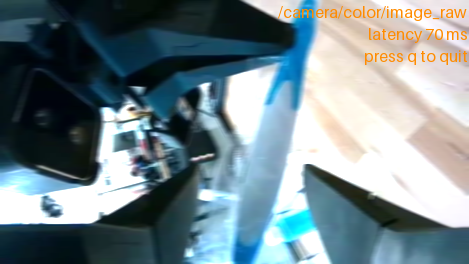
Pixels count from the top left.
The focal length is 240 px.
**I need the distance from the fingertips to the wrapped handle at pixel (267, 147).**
20 mm.

